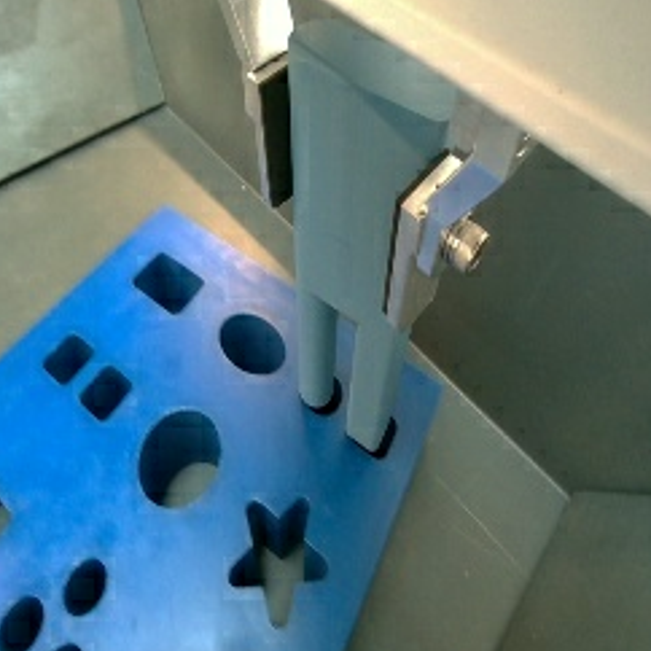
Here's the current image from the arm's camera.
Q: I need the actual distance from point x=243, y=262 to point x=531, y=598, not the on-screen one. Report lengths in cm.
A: about 23.5cm
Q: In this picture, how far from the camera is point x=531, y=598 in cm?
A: about 23.6cm
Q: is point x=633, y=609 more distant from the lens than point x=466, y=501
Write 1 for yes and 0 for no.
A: 0
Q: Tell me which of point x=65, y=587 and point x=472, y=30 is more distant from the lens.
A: point x=65, y=587
